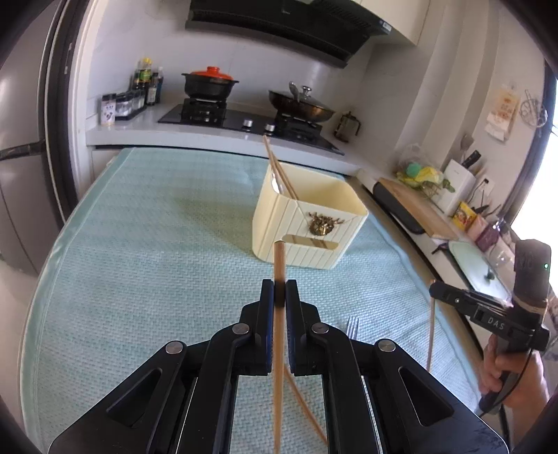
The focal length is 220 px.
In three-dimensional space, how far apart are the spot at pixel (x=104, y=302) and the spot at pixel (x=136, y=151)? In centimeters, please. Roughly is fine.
About 49 centimeters
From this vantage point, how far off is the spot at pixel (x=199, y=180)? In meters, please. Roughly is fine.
About 0.48 meters
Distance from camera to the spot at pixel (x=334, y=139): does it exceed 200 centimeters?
No
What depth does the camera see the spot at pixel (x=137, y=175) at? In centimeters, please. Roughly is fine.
About 43 centimeters
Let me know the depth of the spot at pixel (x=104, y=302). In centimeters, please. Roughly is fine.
About 20 centimeters
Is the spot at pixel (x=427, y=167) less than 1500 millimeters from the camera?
Yes
